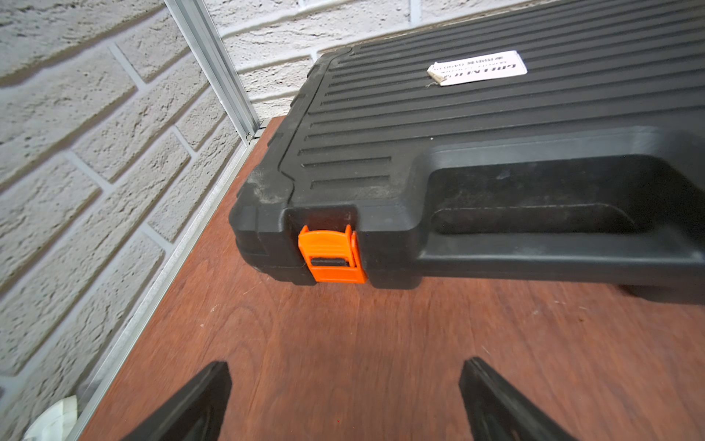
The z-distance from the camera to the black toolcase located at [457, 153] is 14.2 cm.
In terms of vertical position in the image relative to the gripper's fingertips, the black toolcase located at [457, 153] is further up.
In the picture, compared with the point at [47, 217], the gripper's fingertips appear lower.
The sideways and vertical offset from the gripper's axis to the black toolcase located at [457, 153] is 6.3 cm right and 5.8 cm up.
